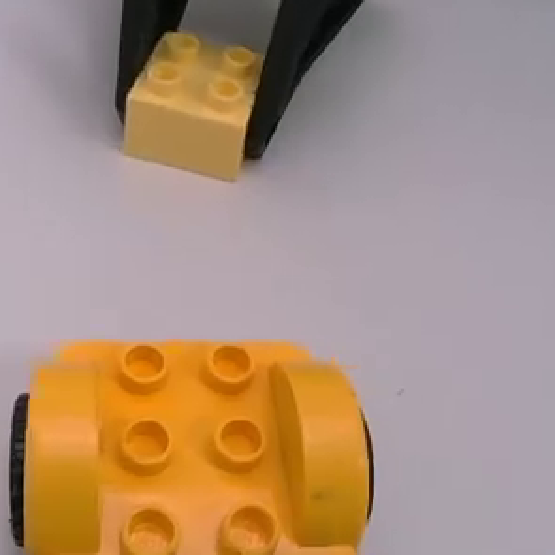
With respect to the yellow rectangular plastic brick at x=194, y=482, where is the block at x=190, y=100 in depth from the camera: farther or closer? Farther.
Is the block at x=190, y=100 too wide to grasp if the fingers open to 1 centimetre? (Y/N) Y.
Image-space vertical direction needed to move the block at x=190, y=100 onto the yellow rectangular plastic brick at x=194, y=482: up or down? Down.
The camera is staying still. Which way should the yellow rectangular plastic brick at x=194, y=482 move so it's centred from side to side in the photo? Right.
